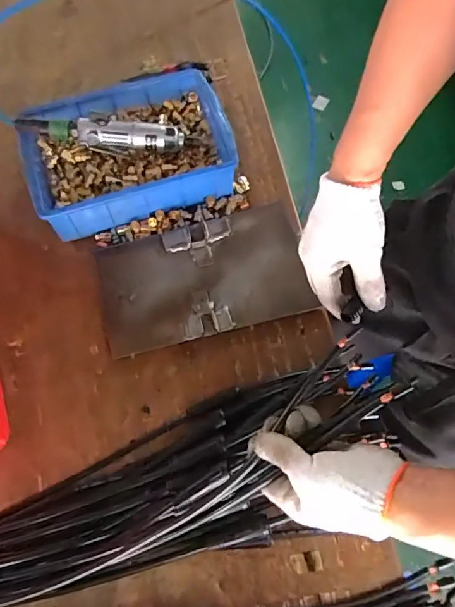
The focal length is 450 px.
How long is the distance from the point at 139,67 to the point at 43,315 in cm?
49.6

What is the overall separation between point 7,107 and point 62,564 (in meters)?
0.736

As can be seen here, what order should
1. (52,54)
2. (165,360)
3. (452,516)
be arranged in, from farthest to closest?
(52,54) > (165,360) > (452,516)

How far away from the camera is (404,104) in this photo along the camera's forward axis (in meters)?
0.411

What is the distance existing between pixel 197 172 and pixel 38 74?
1.494ft

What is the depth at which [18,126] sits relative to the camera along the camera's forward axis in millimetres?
644

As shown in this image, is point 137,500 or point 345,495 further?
point 137,500

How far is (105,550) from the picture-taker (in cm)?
49.0

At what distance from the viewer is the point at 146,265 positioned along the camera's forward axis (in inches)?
25.35

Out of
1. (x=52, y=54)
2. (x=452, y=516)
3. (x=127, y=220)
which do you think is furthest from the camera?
(x=52, y=54)

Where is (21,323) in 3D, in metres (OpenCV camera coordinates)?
(-0.292, 0.028, 0.631)

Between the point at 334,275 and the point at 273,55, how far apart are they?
1468mm

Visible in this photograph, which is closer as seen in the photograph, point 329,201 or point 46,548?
point 329,201

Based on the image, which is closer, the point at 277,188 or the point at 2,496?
the point at 2,496

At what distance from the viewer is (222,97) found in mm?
797

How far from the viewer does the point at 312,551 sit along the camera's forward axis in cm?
51.6

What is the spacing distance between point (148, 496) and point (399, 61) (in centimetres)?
51.3

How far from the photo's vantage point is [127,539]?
0.495 metres

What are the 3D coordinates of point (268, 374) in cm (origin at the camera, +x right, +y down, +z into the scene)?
(5.5, 9.4, 59.9)

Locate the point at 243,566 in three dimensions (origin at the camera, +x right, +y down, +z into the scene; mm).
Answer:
(18, 299, 509)

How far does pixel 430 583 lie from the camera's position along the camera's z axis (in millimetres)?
502

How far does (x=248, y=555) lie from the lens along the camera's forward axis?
0.513 metres

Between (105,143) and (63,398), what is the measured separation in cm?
36.9
